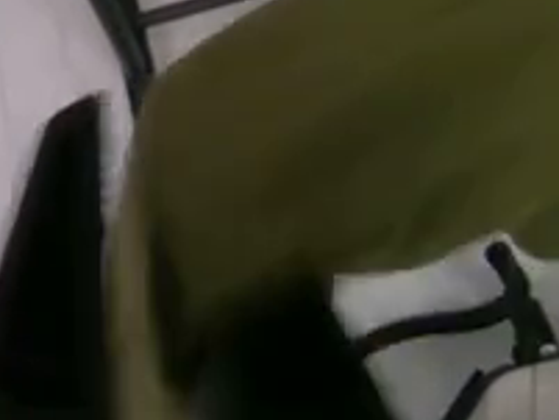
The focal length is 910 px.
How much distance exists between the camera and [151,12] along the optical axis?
41.99 inches

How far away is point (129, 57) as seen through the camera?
954 millimetres

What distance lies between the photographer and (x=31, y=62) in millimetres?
1058

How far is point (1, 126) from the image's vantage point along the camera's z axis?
1038 millimetres
